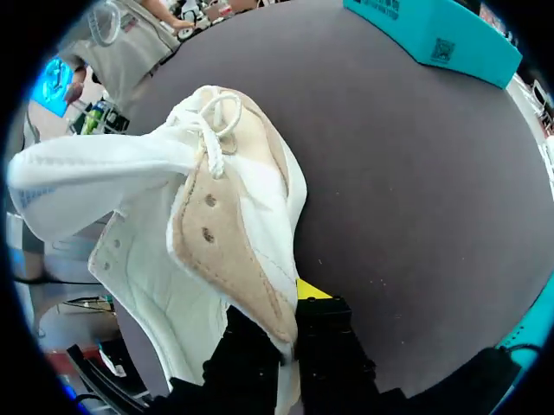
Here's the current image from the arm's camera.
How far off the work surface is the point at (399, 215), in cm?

Its height is 0.0cm.

